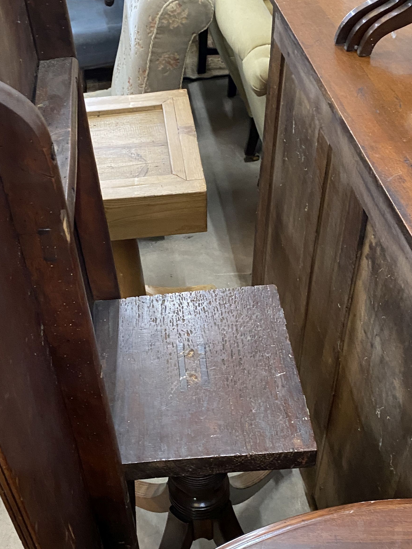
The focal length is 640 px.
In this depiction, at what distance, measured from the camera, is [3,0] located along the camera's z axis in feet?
2.13

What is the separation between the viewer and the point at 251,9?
2.07 m

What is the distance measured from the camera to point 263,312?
3.81 ft

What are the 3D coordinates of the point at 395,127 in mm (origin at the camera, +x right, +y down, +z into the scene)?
(288, -224, 1006)

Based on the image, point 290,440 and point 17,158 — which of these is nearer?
point 17,158

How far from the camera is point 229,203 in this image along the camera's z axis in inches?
101

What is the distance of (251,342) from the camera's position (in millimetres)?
1106

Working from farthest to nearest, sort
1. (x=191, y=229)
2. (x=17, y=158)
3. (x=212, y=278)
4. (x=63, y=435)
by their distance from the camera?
(x=212, y=278)
(x=191, y=229)
(x=63, y=435)
(x=17, y=158)

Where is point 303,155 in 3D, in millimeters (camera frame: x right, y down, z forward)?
(193, -237, 1295)

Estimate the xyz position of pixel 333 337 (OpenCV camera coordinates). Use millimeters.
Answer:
(237, 117, 1232)

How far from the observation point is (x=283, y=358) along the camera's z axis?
42.5 inches

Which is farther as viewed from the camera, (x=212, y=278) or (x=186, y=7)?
(x=212, y=278)

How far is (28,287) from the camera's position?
63cm

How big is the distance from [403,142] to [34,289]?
612 mm

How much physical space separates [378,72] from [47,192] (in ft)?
2.55

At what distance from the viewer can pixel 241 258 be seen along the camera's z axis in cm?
233

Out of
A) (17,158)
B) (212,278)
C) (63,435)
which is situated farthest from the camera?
(212,278)

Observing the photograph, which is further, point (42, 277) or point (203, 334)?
point (203, 334)

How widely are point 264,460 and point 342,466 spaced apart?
36 cm

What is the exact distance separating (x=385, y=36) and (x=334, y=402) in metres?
0.70

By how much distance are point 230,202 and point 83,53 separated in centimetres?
87

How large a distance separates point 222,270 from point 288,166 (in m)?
0.91

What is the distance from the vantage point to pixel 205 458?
938 millimetres
